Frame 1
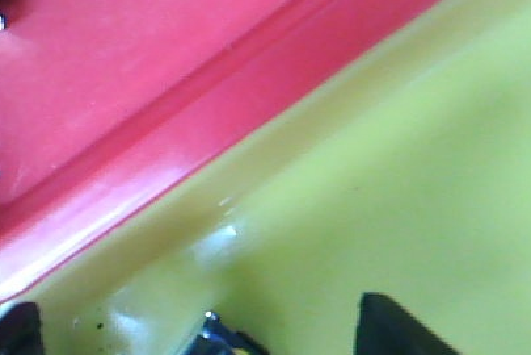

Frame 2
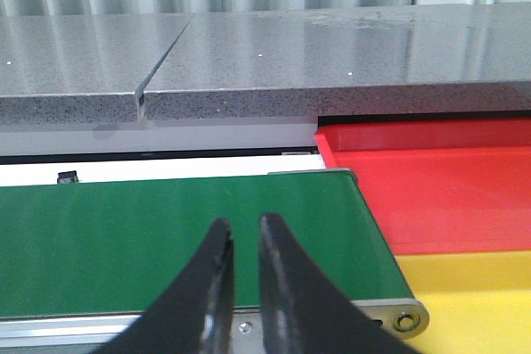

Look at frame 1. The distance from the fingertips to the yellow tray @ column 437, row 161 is 84 mm.
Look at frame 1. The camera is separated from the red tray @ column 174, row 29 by 172 mm.
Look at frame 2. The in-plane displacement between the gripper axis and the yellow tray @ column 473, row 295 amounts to 171 mm to the right and 162 mm down.
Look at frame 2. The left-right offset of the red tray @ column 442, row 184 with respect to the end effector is 214 mm to the right.
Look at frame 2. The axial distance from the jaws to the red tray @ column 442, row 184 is 323 mm.
